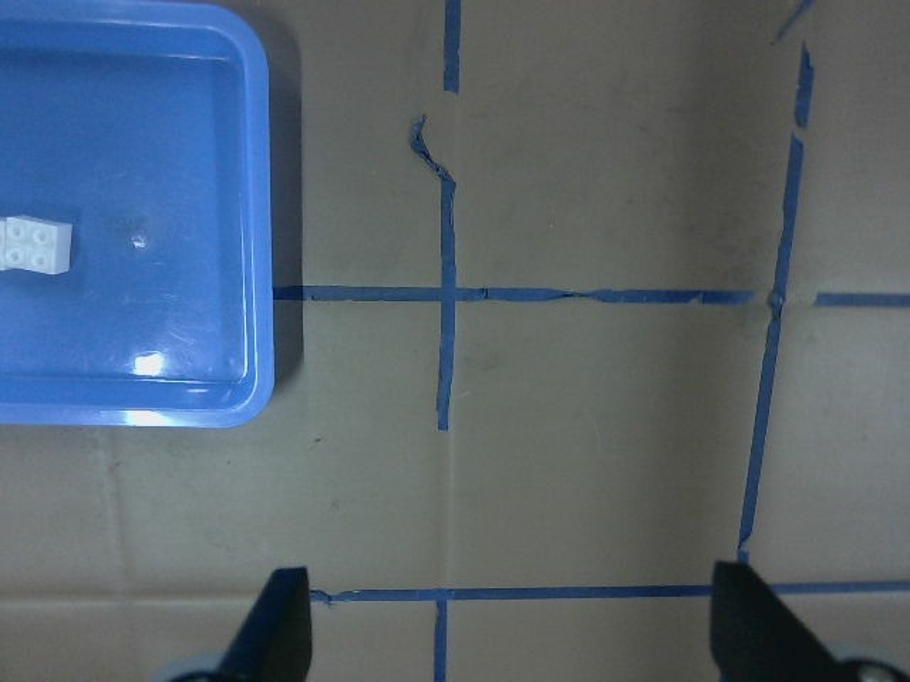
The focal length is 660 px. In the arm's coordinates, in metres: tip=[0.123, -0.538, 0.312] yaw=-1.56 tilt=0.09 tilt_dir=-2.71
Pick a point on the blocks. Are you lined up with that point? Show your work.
Blocks: at (36, 245)
Where the gripper would land: (460, 346)
Gap right in the image ≈ -0.273 m
Gap up in the image ≈ 0.078 m
Image right, in the arm's axes = (cos(yaw), sin(yaw)) = (cos(-1.56), sin(-1.56)) = (0.011, -1.000)
Image up, in the arm's axes = (-sin(yaw), cos(yaw)) = (1.000, 0.011)
Move = gap right × image right + gap up × image up = -0.273 × (0.011, -1.000) + 0.078 × (1.000, 0.011) = (0.075, 0.274) m
Goal = tip + move = (0.123, -0.538) + (0.075, 0.274) = (0.198, -0.264) m
Length of the move = √(0.075² + 0.274²) = 0.284 m
Lined up (within 0.02 m)? 0.284 ≥ 0.02, so no
